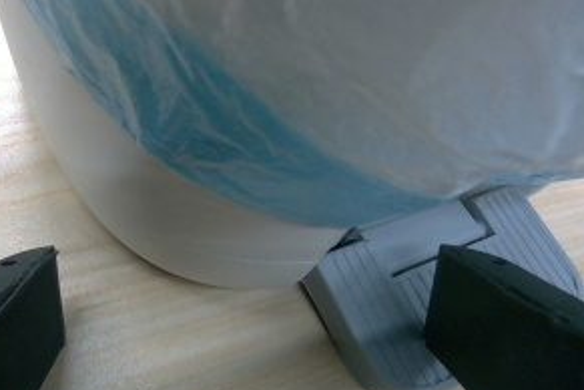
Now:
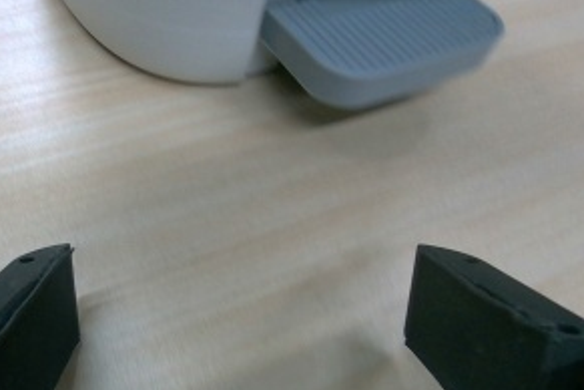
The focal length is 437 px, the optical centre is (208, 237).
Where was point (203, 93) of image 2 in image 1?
[220, 295]
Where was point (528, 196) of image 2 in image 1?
out of view
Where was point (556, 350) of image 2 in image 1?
on the gripper
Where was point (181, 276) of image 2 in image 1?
out of view
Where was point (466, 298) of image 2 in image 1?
on the gripper
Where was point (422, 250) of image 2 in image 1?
on the gripper
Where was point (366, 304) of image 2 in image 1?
out of view
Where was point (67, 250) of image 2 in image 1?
on the gripper
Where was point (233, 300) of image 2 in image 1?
out of view
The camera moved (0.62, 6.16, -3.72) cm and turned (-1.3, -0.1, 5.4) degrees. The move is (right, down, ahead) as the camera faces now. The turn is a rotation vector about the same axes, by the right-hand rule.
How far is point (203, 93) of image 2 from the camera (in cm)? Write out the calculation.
In image 1: (220, 295)
Lens distortion: small
Corrected for the turn = (220, 295) rotated by (1.3, 0.1, -5.4) degrees = (226, 284)
Disparity in y = 284 − 93 = 191 px
Pixels from centre = 284 − 237 = 47 px
Depth = (focal length × move down − pixels from centre × move ahead) / disparity = (437 × 6.16 − 47 × (-3.72)) / 191 = (2691.92 − (-174.84)) / 191 = 2866.76 / 191 = 15.0 cm
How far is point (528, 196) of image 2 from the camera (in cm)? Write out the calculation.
In image 1: out of view, so can't triangulate
Depth ≈ 14.2 cm
